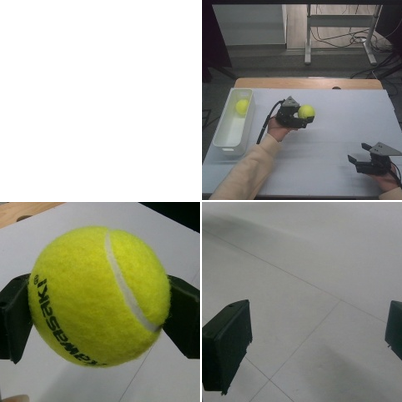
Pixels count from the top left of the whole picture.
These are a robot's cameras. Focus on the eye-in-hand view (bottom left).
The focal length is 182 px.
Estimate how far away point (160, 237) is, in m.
0.372
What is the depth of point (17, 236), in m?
0.304
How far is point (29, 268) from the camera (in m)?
0.263
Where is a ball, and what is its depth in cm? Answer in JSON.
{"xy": [98, 293], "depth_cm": 5.5}
